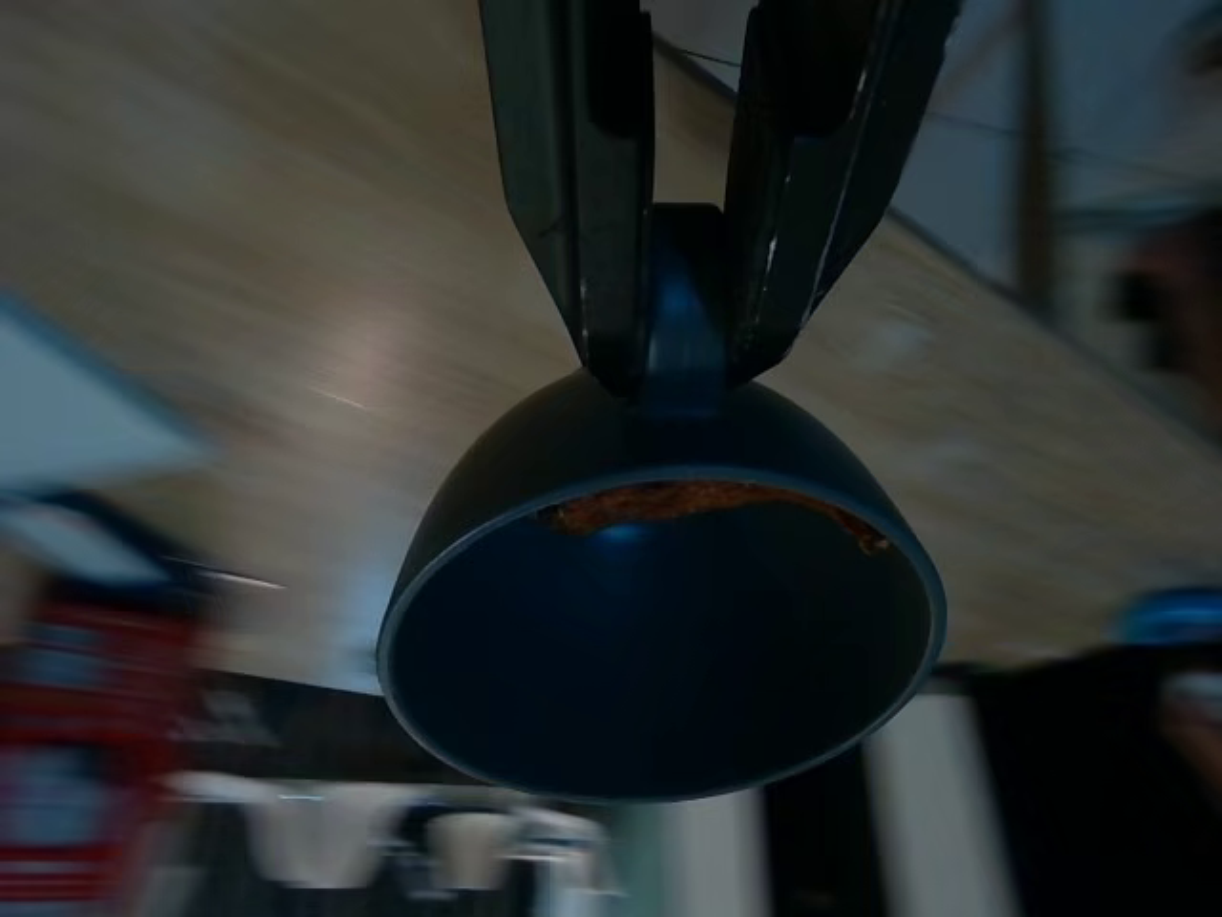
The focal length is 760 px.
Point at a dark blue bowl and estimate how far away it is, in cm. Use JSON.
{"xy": [701, 654], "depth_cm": 17.3}
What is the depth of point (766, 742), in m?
0.16
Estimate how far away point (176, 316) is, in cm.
31.0
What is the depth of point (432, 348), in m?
0.33
